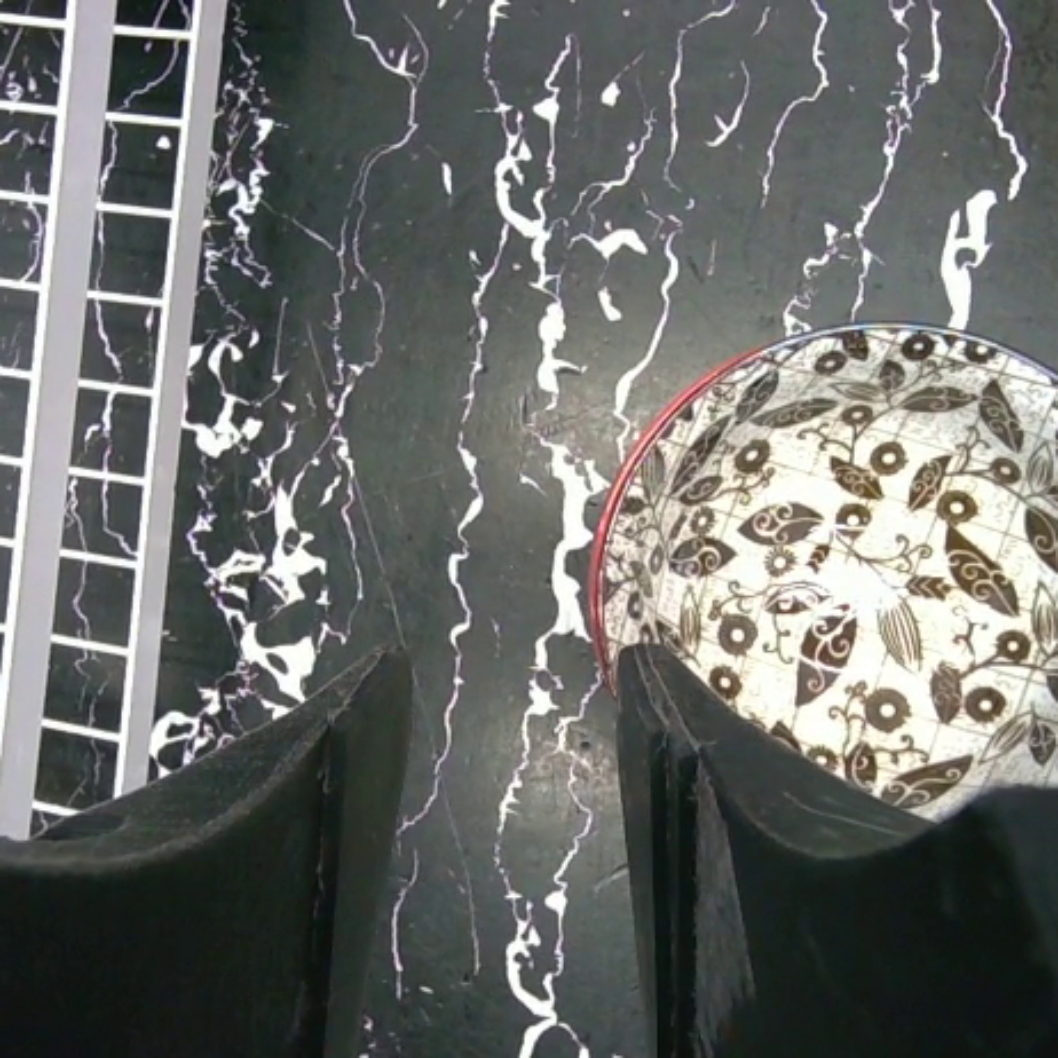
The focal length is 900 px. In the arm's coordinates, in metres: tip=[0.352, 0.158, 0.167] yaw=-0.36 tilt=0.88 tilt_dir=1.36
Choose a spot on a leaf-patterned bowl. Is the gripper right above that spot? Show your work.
Leaf-patterned bowl: at (889, 532)
Spot straight below the gripper: (607, 601)
Offset right in the picture: about 0.080 m
Offset up in the picture: about 0.023 m
Picture right, in the arm's axes = (cos(yaw), sin(yaw)) = (cos(-0.36), sin(-0.36)) = (0.936, -0.352)
Picture up, in the arm's axes = (-sin(yaw), cos(yaw)) = (0.352, 0.936)
Move = offset right * picture right + offset up * picture up = 0.080 * (0.936, -0.352) + 0.023 * (0.352, 0.936) = (0.083, -0.007) m
New position = tip + move = (0.352, 0.158) + (0.083, -0.007) = (0.435, 0.151) m
Distance to move = sqrt(0.083^2 + (-0.007)^2) = 0.083 m
Lined up (within 0.02 m)? 0.083 >= 0.02, so no
